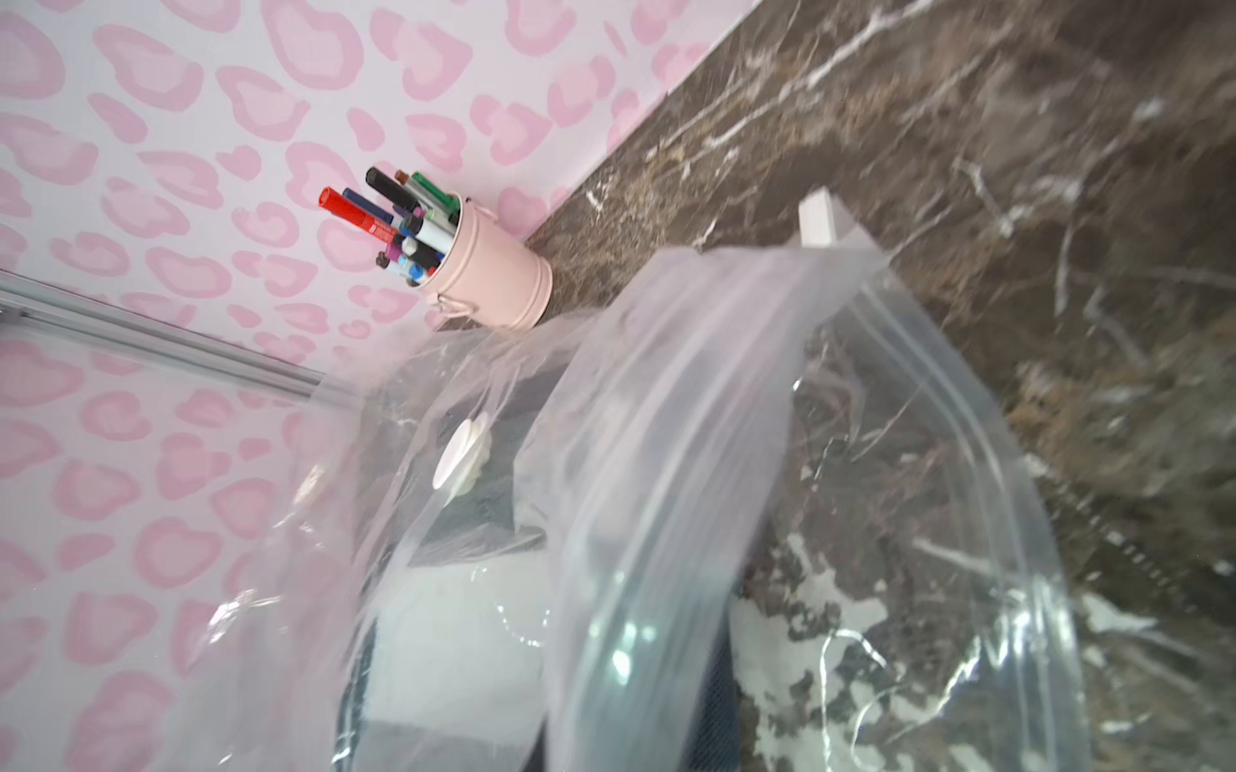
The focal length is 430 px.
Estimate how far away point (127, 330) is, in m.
0.50
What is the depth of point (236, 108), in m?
0.38
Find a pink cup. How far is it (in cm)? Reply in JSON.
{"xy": [491, 282], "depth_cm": 40.2}
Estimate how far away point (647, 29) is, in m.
0.41
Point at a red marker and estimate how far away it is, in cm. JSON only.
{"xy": [332, 202], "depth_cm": 33.5}
